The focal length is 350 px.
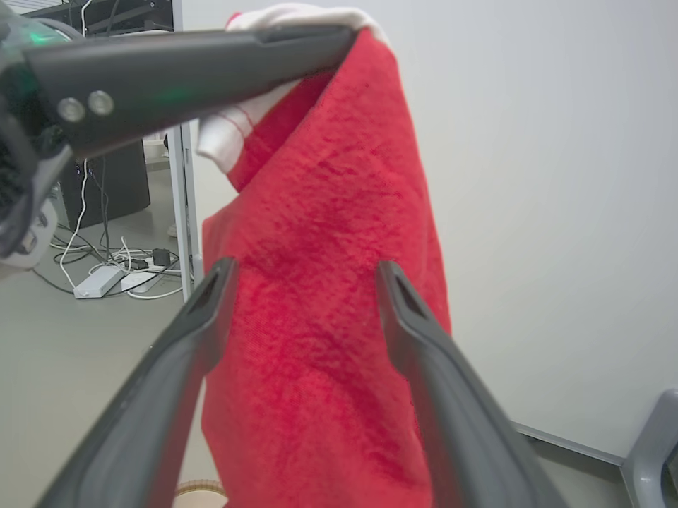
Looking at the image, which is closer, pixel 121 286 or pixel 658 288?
pixel 658 288

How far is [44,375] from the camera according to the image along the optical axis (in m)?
0.744

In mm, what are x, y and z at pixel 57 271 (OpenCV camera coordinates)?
(-1062, 66, 1199)

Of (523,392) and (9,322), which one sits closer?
(523,392)

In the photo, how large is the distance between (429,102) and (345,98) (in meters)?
0.518

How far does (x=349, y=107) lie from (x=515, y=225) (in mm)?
540

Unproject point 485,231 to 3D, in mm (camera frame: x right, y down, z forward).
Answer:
(235, -36, 577)

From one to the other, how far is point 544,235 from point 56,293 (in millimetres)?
1381

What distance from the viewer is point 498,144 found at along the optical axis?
1.739 feet

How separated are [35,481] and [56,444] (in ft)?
0.253

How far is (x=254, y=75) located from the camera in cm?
7.8

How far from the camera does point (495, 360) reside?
641 mm

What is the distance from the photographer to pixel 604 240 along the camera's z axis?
1.699ft

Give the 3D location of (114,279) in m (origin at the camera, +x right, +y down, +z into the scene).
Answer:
(-0.790, 0.089, 1.146)

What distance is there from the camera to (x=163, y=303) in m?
1.077

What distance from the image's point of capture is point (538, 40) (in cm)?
47.2

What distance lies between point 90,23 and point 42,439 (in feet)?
3.351

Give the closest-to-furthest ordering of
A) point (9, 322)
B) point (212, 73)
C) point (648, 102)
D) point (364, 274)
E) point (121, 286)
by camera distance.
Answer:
point (212, 73) < point (364, 274) < point (648, 102) < point (9, 322) < point (121, 286)

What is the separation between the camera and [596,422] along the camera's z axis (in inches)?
23.89

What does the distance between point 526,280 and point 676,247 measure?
0.191 metres

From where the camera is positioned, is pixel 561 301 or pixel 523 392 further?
pixel 523 392

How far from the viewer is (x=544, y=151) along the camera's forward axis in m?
0.511

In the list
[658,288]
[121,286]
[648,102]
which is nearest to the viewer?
[648,102]
